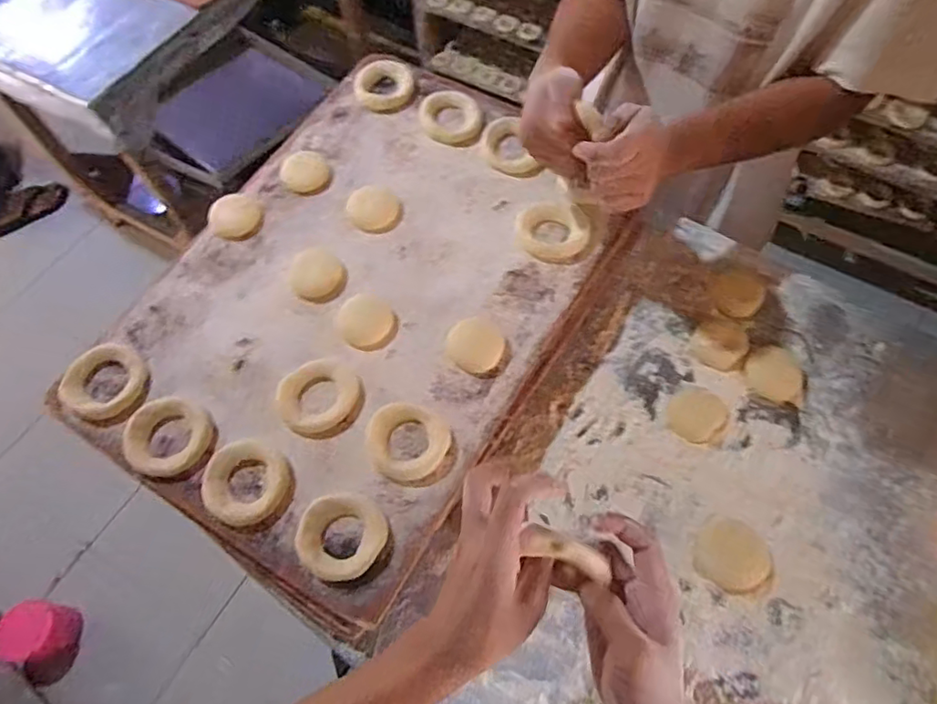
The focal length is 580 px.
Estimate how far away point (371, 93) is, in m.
0.759
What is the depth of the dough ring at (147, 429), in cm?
57.8
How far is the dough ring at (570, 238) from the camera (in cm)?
65.7
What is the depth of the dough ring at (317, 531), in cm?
51.9
